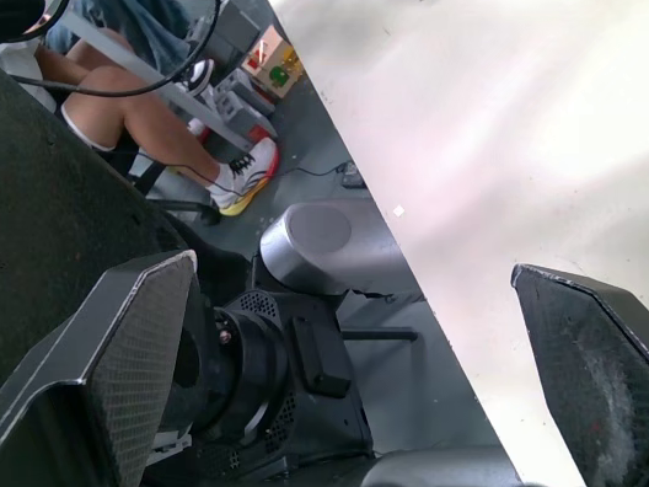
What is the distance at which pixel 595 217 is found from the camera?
15.7cm

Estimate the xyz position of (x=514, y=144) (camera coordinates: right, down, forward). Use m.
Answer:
(0.075, -0.039, 0.190)

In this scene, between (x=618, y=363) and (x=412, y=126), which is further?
(x=412, y=126)

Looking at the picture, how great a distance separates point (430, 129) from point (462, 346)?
0.104 meters

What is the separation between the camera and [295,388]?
293 mm

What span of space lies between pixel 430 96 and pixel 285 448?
208mm

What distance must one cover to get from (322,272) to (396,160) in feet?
0.527

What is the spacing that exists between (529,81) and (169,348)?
17.7cm

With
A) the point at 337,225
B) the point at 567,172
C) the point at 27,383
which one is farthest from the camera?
the point at 337,225

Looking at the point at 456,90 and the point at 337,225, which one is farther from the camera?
the point at 337,225

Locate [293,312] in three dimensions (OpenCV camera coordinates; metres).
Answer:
(-0.023, 0.050, 0.345)

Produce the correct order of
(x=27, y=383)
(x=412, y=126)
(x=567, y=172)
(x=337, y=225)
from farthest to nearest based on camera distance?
(x=337, y=225)
(x=412, y=126)
(x=567, y=172)
(x=27, y=383)

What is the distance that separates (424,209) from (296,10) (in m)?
0.212

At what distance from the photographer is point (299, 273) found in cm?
38.1

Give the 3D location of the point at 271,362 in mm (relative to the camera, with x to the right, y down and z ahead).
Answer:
(-33, 73, 293)

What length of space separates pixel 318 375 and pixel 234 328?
68mm

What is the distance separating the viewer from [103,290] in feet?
0.246

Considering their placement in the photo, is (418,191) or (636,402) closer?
(636,402)

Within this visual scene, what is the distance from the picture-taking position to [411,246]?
214 millimetres

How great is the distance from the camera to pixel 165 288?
8.7cm

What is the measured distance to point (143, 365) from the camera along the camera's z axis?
0.075m

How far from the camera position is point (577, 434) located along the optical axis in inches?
3.12

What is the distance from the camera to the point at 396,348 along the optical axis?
0.962 meters
